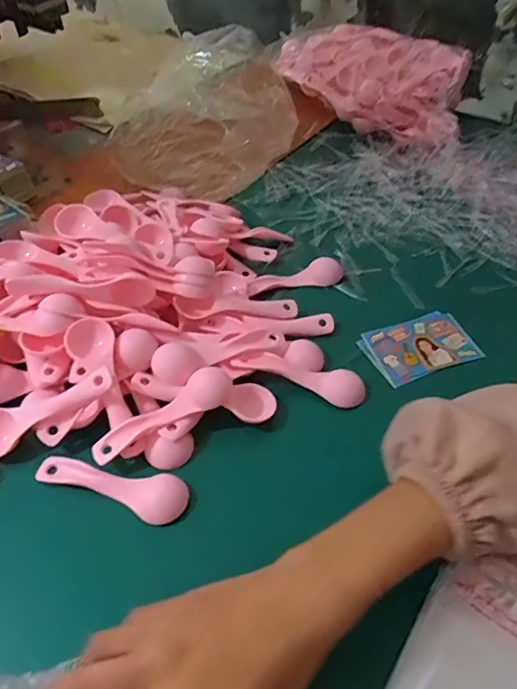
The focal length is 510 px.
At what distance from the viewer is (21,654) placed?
1.148 feet

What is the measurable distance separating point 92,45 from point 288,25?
0.506 metres

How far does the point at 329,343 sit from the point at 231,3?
128.9cm

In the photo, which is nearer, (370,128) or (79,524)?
(79,524)

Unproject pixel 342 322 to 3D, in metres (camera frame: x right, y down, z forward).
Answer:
(0.081, -0.021, 0.485)

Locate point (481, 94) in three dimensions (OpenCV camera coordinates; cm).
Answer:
(50.6, -56.9, 115.6)

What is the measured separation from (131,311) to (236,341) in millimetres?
91

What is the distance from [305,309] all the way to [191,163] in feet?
1.028

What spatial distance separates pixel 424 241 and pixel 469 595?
0.377 metres

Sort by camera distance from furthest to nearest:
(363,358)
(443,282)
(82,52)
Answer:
(82,52) > (443,282) > (363,358)

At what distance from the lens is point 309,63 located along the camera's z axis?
80.1cm

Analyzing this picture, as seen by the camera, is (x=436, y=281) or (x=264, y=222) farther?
(x=264, y=222)

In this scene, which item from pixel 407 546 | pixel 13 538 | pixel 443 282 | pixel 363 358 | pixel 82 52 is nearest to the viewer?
pixel 407 546

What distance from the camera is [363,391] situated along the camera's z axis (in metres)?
0.418

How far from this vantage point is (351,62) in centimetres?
74.3

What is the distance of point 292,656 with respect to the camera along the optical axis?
0.244m

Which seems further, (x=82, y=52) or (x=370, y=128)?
(x=82, y=52)

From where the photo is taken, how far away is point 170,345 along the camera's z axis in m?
0.413

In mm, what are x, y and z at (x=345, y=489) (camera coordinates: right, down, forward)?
(70, 117, 412)

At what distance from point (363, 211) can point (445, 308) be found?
177mm

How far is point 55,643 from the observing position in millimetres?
361

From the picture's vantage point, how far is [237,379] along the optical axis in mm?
411

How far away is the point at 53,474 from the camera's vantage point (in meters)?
0.371
